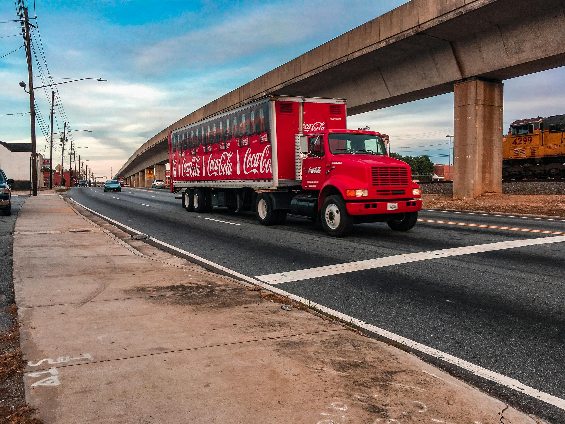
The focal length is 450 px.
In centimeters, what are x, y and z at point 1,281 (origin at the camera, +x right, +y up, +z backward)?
(-399, -99, -634)

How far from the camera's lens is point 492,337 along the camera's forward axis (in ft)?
14.4

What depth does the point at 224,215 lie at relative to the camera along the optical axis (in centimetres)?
1812

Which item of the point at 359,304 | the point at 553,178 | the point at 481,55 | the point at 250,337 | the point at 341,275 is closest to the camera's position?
the point at 250,337

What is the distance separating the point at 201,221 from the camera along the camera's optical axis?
1554cm

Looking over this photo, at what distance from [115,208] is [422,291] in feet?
65.5

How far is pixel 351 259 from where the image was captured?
8.21 metres

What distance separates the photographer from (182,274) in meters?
6.88

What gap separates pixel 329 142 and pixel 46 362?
945 cm

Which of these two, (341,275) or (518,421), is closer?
(518,421)

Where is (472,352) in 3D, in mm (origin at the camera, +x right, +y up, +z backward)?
(1711, -1268, -4027)

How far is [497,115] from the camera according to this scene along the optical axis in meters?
20.0

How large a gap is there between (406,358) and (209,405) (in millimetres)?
1740

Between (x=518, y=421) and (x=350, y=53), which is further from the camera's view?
(x=350, y=53)

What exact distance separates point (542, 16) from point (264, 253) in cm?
1390

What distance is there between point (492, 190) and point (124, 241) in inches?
655

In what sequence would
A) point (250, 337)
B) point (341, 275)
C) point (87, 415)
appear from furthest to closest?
point (341, 275) → point (250, 337) → point (87, 415)

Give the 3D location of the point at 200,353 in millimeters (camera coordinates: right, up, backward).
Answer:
(-674, -1163, -3670)

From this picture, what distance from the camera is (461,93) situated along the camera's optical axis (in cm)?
1967

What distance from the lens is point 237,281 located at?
6453 millimetres

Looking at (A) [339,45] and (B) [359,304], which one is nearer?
(B) [359,304]

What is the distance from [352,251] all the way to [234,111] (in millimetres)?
8253

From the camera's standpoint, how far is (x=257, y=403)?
2885 mm
